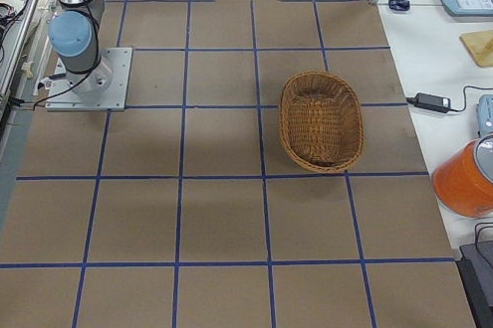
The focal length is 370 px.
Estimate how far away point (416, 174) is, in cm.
105.9
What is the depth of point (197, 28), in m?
1.351
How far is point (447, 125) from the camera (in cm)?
122.9
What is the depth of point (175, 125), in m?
1.148
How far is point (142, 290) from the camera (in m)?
0.916
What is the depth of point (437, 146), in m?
1.191
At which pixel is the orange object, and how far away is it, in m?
(488, 174), 0.920 m
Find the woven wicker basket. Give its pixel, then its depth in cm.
(327, 104), 116.2 cm
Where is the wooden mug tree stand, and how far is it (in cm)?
(489, 49), 136.6 cm
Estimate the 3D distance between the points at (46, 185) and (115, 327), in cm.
43.5
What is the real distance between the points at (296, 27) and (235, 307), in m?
0.956
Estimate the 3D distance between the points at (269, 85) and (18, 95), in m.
1.642
